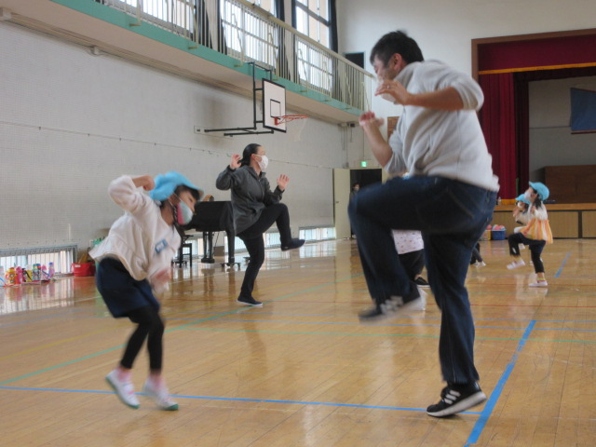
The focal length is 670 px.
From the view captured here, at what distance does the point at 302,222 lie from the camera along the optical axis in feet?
62.7

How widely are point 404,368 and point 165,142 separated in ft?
32.8

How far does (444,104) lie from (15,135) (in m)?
8.51

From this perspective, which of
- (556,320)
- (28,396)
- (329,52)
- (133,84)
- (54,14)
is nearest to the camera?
(28,396)

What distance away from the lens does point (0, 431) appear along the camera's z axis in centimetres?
285

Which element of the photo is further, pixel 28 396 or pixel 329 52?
pixel 329 52

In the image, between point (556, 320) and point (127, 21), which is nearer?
point (556, 320)

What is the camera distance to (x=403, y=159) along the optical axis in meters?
2.94

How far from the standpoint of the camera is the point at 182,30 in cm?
1288

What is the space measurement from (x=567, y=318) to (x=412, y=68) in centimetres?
359

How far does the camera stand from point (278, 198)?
6.73m

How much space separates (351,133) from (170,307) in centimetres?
1668

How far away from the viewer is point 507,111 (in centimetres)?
2041

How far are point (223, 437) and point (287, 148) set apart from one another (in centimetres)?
1572

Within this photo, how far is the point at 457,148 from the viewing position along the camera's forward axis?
2596mm

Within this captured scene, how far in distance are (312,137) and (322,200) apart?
211 cm

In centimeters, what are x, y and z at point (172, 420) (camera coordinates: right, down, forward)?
(-56, 88, 298)

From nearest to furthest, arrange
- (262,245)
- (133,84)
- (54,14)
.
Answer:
(262,245), (54,14), (133,84)

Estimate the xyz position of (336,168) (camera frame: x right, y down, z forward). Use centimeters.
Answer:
(127, -182, 2194)

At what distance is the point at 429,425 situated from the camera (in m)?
2.80

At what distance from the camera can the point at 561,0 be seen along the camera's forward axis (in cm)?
1962

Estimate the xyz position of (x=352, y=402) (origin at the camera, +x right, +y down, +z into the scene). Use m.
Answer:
(0.26, 0.85, 3.17)

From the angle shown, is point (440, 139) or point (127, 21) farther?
point (127, 21)
